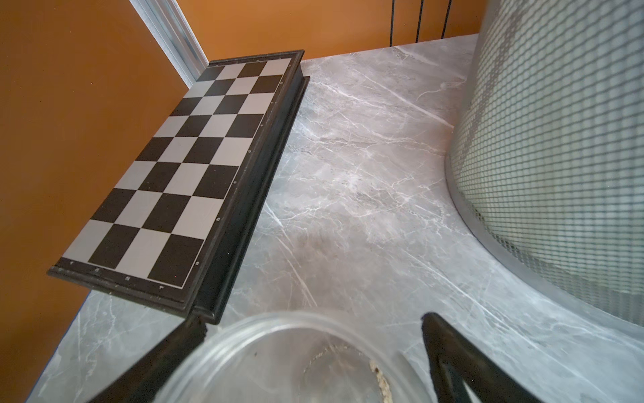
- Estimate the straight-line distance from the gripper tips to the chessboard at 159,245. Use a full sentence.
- Measured from the fingertips, the chessboard at 159,245 is 15.9 cm away.
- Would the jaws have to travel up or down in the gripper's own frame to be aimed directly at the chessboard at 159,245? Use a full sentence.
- To aim directly at the chessboard at 159,245, the end effector must shift, in its own frame, down.
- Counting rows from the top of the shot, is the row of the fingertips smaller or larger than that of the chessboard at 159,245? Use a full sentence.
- The row number is larger for the fingertips.
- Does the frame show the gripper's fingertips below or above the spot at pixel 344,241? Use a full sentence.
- In the frame, the gripper's fingertips are below the spot at pixel 344,241.
